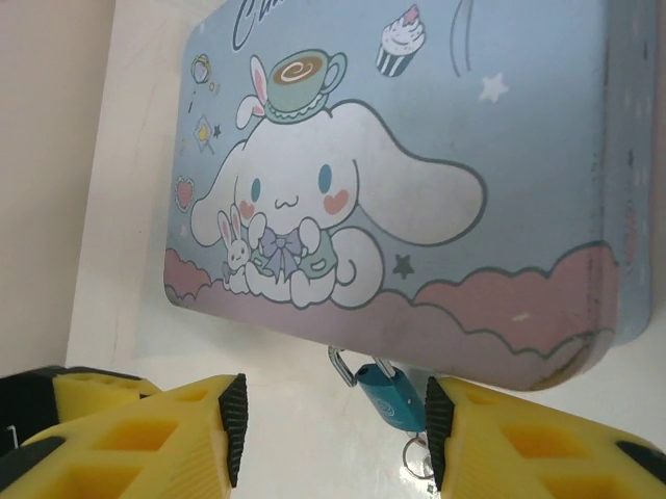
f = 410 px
Is the padlock within 2 centimetres of the gripper's line of approach? (yes/no)
no
Would moving the gripper 2 centimetres in its pointing direction leave it still before the padlock? (yes/no)
yes
